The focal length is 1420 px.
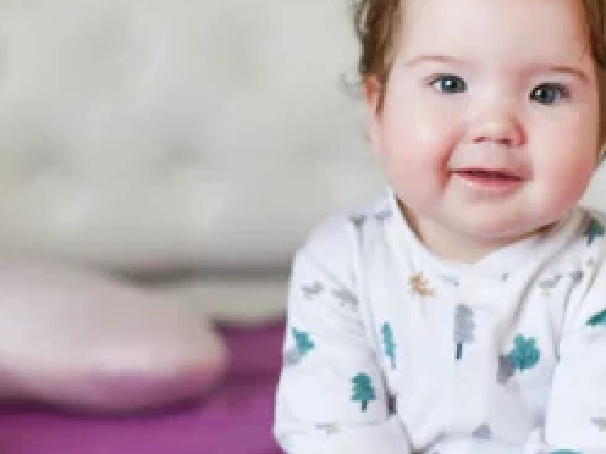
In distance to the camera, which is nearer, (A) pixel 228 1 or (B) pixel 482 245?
(B) pixel 482 245

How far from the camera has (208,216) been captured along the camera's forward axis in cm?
218

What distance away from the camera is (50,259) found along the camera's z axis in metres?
1.91

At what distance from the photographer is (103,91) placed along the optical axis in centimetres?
215

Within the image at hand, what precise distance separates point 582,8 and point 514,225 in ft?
0.54

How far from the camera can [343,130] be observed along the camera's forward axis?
2.14 m

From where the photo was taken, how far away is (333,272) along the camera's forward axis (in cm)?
114

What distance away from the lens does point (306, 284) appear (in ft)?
3.74

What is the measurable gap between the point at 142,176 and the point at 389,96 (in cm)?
116

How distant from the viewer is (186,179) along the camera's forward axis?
2185mm

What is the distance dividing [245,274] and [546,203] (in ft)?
4.14

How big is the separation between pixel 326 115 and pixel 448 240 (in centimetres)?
105

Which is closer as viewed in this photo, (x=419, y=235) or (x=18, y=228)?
(x=419, y=235)

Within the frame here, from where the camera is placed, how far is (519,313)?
42.7 inches

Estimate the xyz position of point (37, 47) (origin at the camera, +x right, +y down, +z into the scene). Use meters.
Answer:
(-0.39, -0.26, 2.15)

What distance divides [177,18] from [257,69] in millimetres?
139

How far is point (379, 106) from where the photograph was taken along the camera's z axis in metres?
1.09

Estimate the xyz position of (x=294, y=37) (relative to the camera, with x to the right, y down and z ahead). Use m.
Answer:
(-0.01, -0.28, 2.14)

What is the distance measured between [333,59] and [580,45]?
1.13 metres

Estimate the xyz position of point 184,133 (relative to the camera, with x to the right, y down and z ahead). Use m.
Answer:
(-0.18, -0.14, 2.16)
